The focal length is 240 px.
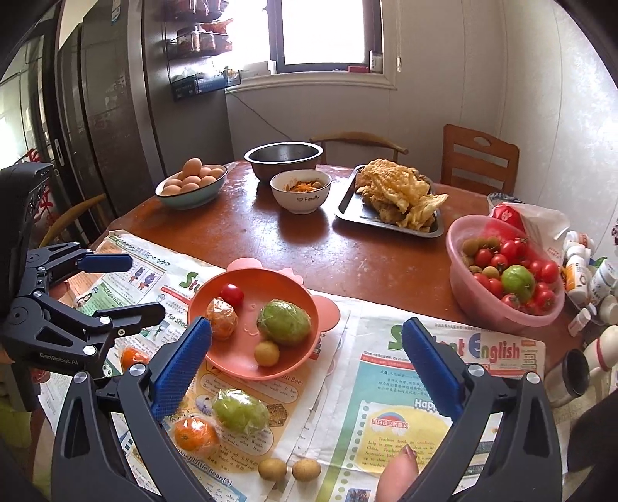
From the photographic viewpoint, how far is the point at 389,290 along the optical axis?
29.7 cm

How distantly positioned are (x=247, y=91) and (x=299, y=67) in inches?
12.26

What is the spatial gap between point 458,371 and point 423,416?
0.537ft

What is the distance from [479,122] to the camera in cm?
84.6

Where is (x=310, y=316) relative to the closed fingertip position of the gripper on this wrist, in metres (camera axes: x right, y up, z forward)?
(0.003, -0.030, 0.121)

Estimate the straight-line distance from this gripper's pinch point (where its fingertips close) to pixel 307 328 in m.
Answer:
0.105

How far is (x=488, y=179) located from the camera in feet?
2.795

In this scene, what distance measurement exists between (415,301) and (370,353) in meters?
0.099

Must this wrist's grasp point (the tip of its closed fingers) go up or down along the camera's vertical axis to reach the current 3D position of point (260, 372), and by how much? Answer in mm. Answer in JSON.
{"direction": "down", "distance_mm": 78}

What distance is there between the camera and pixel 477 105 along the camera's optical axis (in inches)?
31.33

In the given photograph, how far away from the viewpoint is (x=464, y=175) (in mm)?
911

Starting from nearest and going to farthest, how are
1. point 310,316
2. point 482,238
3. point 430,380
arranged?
1. point 430,380
2. point 310,316
3. point 482,238

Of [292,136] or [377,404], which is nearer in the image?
[377,404]

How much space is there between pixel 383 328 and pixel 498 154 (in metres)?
1.085

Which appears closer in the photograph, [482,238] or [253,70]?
[482,238]

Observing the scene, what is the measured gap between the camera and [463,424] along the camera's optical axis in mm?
42

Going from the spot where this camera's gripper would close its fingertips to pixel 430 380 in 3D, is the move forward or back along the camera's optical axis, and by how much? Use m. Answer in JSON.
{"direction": "back", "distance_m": 0.053}

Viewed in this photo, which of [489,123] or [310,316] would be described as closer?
[310,316]

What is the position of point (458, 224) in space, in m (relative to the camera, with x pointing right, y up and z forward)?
(0.219, 0.043, 0.288)

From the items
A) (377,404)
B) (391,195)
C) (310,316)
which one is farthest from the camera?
(391,195)

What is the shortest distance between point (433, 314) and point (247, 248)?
0.956 feet

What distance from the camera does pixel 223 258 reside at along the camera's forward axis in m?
0.357

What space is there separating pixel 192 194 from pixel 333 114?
0.935 meters

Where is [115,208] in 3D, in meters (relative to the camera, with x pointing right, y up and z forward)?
(-1.033, 0.249, 0.961)

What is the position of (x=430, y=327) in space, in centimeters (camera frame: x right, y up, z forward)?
(14.2, -8.3, 23.6)

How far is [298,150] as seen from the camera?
0.600m

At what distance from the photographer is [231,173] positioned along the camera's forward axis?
0.644 meters
